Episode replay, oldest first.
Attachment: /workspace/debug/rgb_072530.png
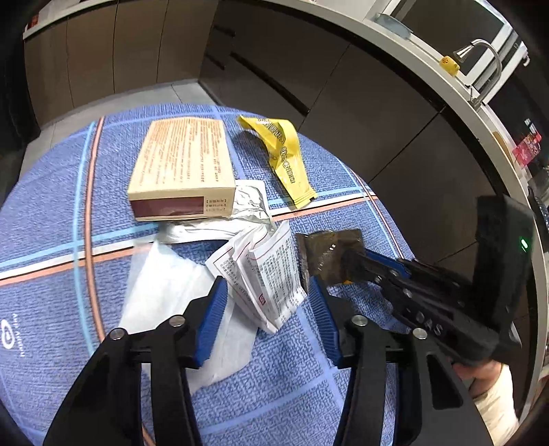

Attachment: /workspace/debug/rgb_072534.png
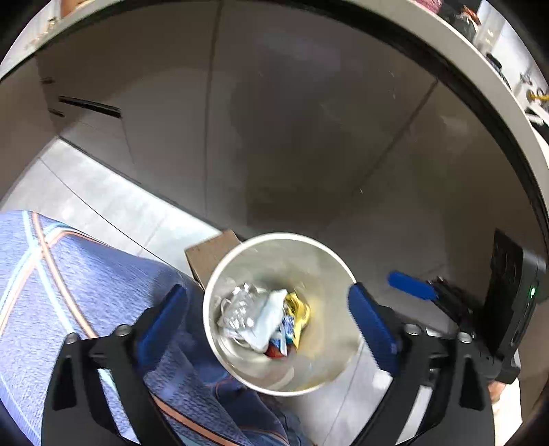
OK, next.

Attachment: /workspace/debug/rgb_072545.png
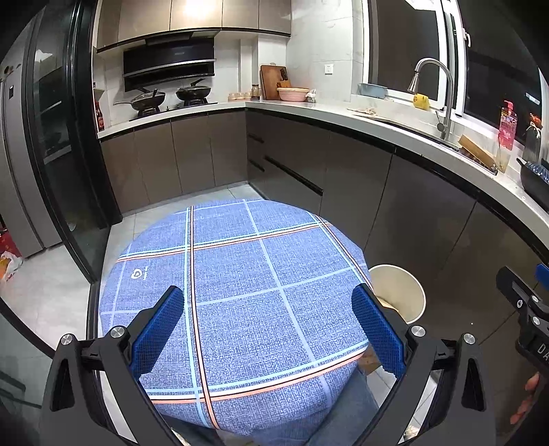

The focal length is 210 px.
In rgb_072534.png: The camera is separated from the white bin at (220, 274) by 22 cm.
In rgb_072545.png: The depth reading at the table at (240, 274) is 39 cm.
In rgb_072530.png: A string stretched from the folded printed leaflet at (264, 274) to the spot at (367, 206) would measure 20 cm.
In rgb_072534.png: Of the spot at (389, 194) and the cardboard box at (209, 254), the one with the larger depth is the cardboard box at (209, 254).
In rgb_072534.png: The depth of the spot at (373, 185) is 35 cm.
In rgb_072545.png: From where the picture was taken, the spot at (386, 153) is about 63 cm away.
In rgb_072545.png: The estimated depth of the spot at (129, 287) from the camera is 35 cm.
